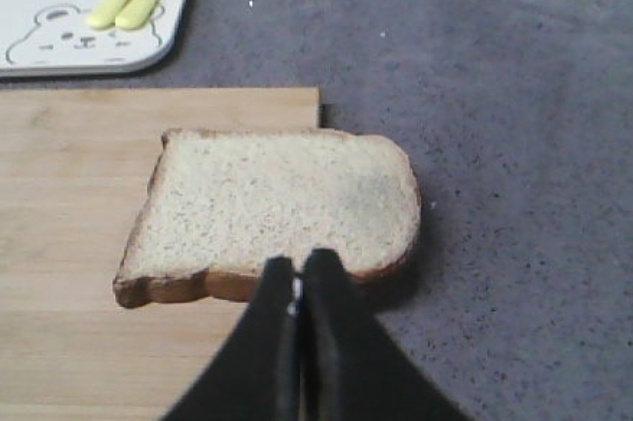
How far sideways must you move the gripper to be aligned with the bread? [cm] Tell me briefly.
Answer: Close to 1.5 centimetres left.
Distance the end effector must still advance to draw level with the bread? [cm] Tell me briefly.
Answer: About 21.0 centimetres along the axis.
